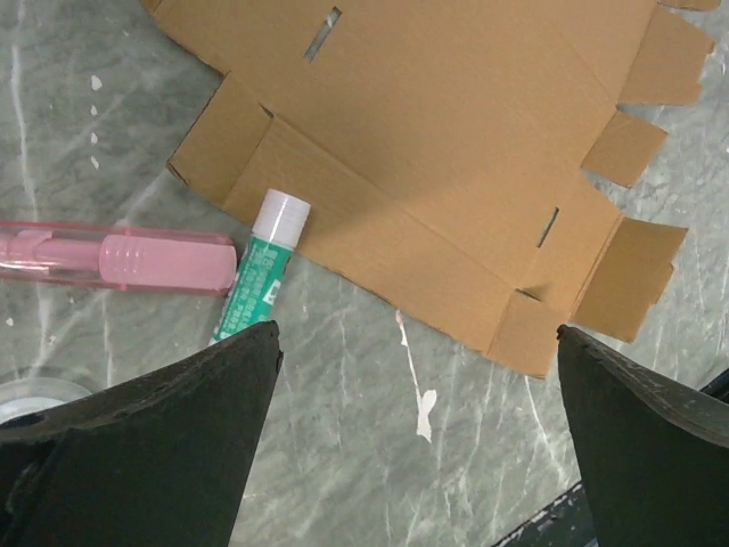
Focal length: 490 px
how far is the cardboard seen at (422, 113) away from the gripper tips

~15.3 cm.

